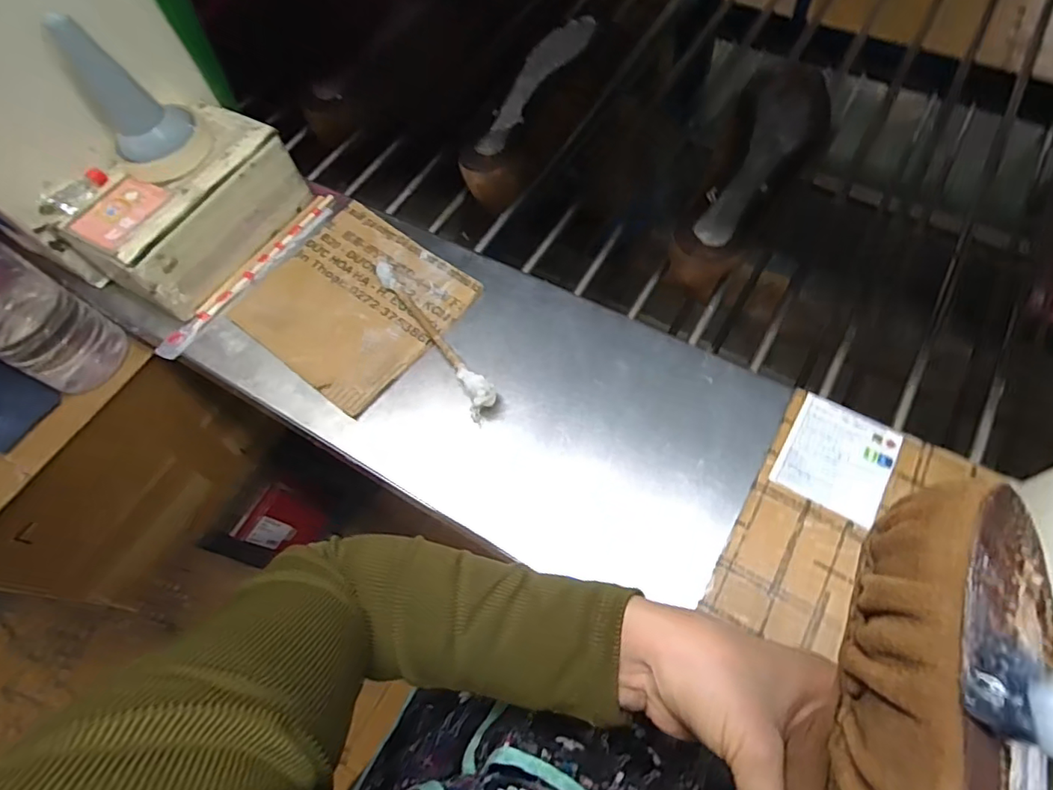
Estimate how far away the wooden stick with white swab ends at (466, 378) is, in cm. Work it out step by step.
Edges: (384, 259), (488, 412)
Real span across the view ≈ 16.8 cm
Span in pixels = √((488 - 384)² + (412 - 259)²) = 185 px
Focal length ≈ 570 px
Distance = focal length · real span / span in pixels = 570 · 16.8 / 185 = 51.8 cm
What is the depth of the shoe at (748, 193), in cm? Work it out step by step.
Edges: (822, 71), (669, 277)
Real span across the view ≈ 26.7 cm
Span in pixels = √((822 - 669)² + (277 - 71)²) = 257 px
Distance = focal length · real span / span in pixels = 570 · 26.7 / 257 = 59.2 cm
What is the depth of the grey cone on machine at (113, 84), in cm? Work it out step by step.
Edges: (42, 24), (188, 141)
Real span across the view ≈ 16.0 cm
Span in pixels = √((188 - 42)² + (141 - 24)²) = 187 px
Distance = focal length · real span / span in pixels = 570 · 16.0 / 187 = 48.8 cm
